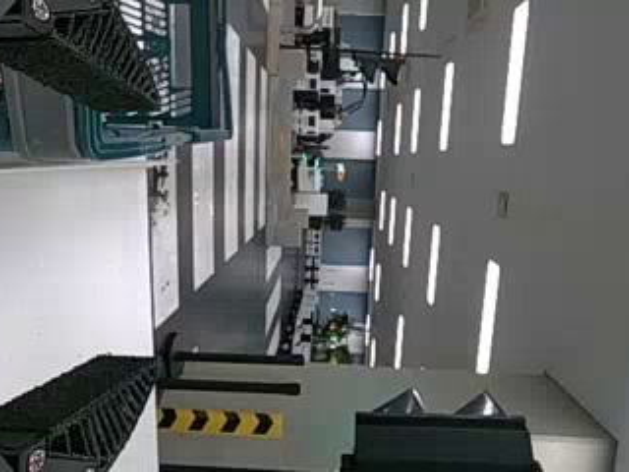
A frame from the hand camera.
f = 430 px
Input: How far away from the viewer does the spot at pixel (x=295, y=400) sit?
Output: Roughly 2.7 m
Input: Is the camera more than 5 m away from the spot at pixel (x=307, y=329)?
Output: Yes
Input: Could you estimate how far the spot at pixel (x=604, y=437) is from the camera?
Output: Roughly 2.4 m
